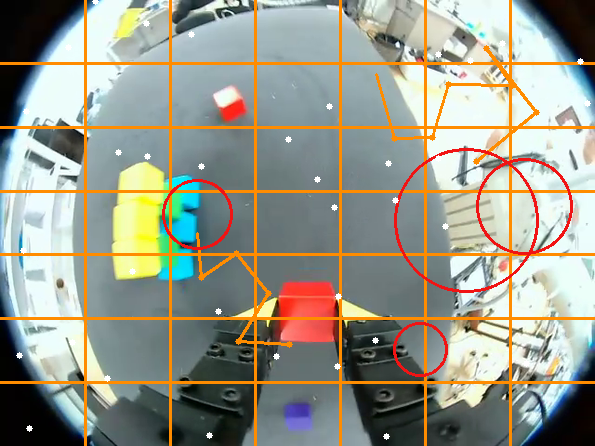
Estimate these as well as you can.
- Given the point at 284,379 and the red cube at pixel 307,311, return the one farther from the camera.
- the point at 284,379
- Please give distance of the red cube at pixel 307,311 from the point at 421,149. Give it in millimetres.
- approximately 246 millimetres
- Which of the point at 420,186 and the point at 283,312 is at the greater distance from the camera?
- the point at 420,186
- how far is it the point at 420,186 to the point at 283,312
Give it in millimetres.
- approximately 213 millimetres
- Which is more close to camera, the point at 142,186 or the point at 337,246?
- the point at 142,186
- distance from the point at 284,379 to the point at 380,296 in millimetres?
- approximately 149 millimetres
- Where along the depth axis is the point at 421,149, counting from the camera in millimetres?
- approximately 217 millimetres
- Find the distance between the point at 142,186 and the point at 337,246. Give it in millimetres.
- approximately 189 millimetres
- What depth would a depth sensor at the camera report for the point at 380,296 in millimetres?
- approximately 194 millimetres
